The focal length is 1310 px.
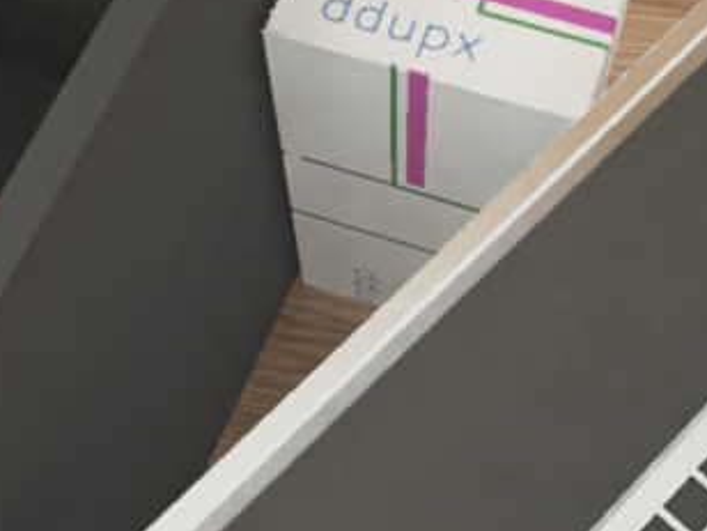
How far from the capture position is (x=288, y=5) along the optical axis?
0.36 meters

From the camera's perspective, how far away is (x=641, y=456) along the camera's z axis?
43.9 centimetres

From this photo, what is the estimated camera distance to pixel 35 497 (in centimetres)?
32.3

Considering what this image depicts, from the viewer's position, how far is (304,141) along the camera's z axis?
40.1cm

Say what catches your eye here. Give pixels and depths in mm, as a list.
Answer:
- box (430, 63): 347 mm

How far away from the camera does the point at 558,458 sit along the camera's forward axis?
38.8 centimetres
